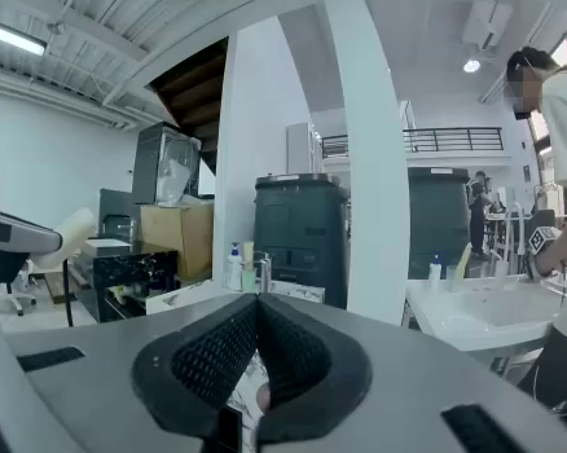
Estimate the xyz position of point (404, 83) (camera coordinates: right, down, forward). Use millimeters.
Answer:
(3238, -3499, 3885)

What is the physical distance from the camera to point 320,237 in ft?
3.658

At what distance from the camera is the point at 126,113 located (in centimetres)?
229.4

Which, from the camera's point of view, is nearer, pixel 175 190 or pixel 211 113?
pixel 175 190

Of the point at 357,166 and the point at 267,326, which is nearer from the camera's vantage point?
the point at 267,326

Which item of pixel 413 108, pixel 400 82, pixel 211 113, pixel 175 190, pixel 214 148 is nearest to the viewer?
pixel 175 190

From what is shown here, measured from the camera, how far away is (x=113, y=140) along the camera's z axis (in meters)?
2.646

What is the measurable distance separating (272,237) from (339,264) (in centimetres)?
43.4

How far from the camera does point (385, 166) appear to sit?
0.684 meters

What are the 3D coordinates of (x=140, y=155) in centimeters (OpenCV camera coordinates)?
(-157.5, -75.4, 172.2)

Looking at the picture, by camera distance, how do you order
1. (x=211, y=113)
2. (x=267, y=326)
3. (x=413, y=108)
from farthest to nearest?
(x=413, y=108)
(x=211, y=113)
(x=267, y=326)

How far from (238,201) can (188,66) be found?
6.337ft

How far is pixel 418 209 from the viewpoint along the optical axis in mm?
926

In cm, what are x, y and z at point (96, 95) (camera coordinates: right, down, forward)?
(-305.8, -210.9, 190.0)

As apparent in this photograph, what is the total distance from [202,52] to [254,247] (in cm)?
227.6

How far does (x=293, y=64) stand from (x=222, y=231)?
322.9cm

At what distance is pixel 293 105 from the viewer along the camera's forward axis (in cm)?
261.1

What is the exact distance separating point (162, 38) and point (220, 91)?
938mm

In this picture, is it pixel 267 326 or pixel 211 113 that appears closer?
pixel 267 326

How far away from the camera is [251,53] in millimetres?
1420

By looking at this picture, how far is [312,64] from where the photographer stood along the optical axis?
11.788ft

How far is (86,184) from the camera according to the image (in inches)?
91.77

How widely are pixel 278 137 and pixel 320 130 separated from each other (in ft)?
14.481
